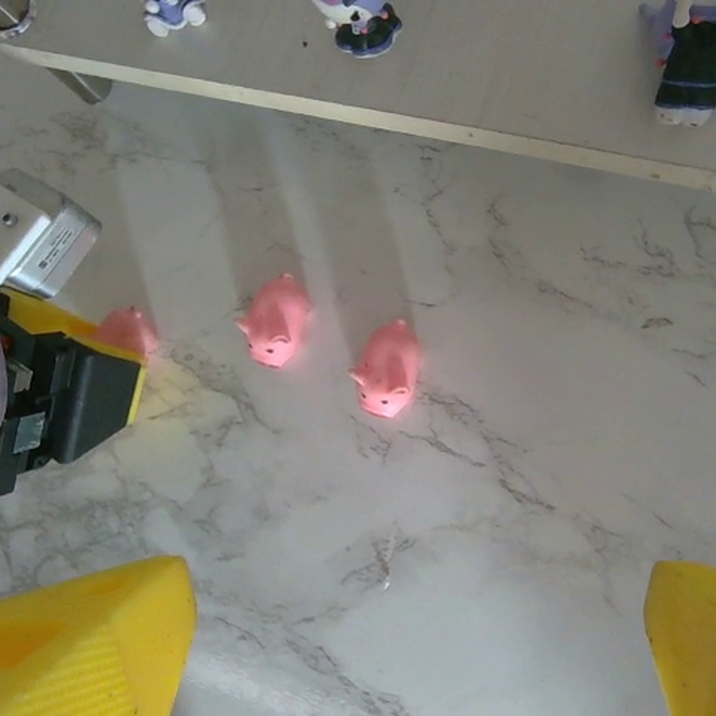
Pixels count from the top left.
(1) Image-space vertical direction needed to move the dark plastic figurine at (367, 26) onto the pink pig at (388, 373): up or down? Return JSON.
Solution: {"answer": "down"}
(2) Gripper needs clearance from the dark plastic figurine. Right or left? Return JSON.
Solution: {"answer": "right"}
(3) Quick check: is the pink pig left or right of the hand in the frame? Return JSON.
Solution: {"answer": "left"}
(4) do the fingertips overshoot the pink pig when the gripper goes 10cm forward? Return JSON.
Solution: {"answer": false}
